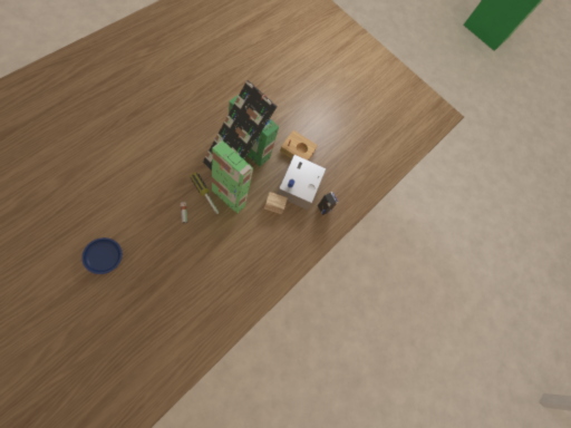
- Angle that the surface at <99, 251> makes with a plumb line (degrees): 88
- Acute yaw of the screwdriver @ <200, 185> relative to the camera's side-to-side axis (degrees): 56
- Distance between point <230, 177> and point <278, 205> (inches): 7
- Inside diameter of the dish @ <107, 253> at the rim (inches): 3
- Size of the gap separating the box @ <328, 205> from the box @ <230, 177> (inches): 7
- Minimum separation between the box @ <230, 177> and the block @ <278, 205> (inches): 2
